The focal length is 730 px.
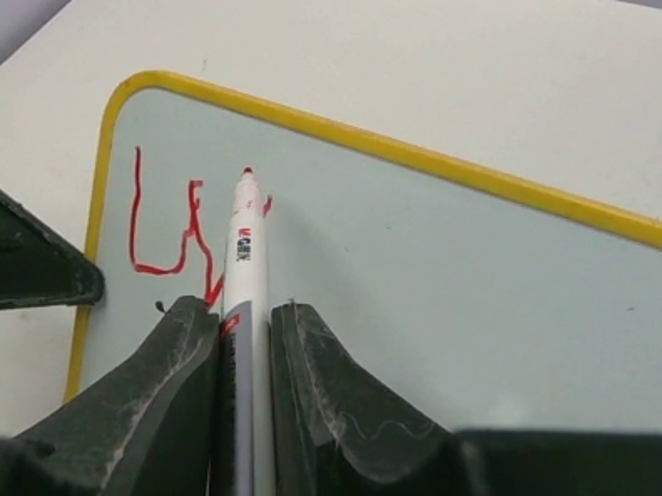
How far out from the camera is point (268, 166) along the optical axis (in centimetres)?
24.1

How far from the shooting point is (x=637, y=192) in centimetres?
49.0

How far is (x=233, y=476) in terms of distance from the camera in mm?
98

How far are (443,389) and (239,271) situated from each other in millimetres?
94

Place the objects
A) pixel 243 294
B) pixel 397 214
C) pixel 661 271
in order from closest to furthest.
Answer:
pixel 243 294
pixel 661 271
pixel 397 214

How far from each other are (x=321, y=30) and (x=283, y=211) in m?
0.423

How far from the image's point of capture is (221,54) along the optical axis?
62.0 centimetres

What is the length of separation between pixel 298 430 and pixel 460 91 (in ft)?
1.683

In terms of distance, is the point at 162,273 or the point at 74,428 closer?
the point at 74,428

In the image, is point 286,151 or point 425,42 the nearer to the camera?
point 286,151

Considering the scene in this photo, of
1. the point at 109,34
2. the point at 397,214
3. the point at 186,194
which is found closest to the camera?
the point at 397,214

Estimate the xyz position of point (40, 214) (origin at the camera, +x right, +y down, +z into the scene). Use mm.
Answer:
(-218, -25, 527)

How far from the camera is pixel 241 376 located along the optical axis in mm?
117

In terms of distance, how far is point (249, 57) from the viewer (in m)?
0.614

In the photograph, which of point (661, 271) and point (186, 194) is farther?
point (186, 194)

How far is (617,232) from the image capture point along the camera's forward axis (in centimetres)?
19.3

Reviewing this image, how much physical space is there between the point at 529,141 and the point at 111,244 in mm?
344

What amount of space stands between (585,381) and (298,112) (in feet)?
0.381

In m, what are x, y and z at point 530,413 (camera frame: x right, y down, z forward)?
(0.055, 0.046, 0.211)

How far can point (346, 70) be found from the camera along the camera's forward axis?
1.939ft

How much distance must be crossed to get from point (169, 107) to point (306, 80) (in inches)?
13.60

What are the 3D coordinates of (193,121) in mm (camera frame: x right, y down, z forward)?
(-49, -45, 253)

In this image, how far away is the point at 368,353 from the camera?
0.761 feet
